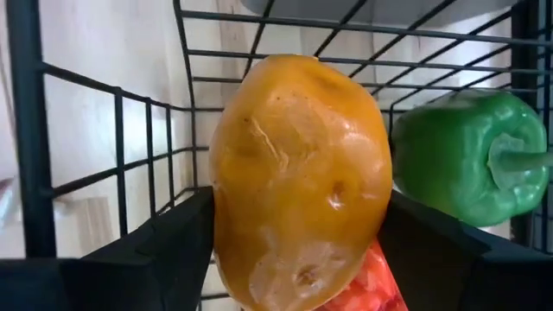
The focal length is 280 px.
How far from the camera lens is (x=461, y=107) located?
14.6cm

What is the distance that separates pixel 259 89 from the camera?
0.080 m

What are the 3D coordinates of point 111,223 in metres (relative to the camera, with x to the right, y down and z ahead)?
(-0.100, 0.043, 0.170)

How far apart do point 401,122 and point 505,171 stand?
0.061 meters

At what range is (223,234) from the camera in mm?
89

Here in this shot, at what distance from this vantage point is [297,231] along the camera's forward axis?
0.266 feet

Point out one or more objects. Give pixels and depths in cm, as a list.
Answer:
- orange potato (301, 181): 7.9 cm

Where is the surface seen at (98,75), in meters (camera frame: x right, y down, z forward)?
(-0.103, -0.046, 0.163)

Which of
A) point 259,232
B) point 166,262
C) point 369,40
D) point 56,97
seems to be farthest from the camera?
point 369,40

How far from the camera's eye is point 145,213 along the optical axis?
0.174 meters

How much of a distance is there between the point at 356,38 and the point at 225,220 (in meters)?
0.168

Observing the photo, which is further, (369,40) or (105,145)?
(369,40)

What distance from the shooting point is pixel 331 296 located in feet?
0.306

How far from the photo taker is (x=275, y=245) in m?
0.083

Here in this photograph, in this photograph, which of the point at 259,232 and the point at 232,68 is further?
the point at 232,68

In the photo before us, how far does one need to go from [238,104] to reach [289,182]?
27mm

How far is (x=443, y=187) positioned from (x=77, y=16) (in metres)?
0.220

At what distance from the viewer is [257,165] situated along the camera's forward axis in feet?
0.262
